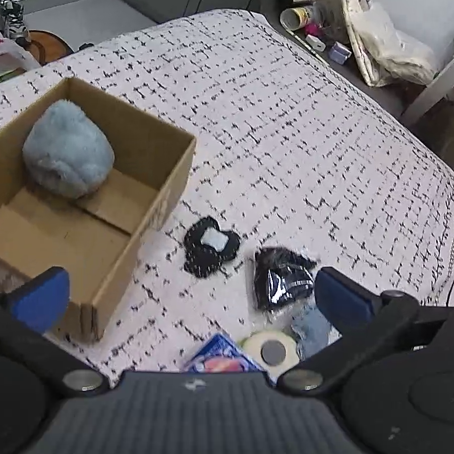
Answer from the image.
(1) Is the blue plush toy more than 5 cm in width? Answer yes or no.
Solution: yes
(2) How do I get the box located at (5, 227) to the location of the blue plush toy located at (66, 152)? Answer in camera directions: left/right, up/down, forward/back.
Solution: right 7.2 cm / up 7.0 cm / back 1.6 cm
